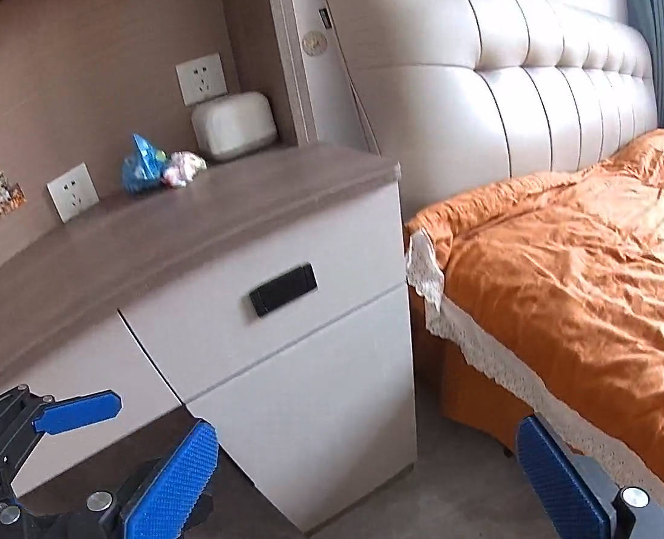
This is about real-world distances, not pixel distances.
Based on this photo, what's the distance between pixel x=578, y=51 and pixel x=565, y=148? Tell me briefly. Pixel x=578, y=51 and pixel x=565, y=148 sit about 35.7 cm from each other.
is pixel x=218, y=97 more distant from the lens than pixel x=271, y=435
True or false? True.
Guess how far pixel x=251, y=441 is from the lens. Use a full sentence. The distance from the camera to pixel x=251, y=441 comes out to 46.4 cm.
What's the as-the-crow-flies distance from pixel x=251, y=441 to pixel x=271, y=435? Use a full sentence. The real-world distance between pixel x=251, y=441 and pixel x=271, y=435 is approximately 3.0 cm.
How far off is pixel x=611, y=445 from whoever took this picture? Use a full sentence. The distance from the camera to pixel x=611, y=445 comes out to 39.7 cm.
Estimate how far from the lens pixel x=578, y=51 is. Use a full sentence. The estimated depth of pixel x=578, y=51 from the camera is 80.8 cm.
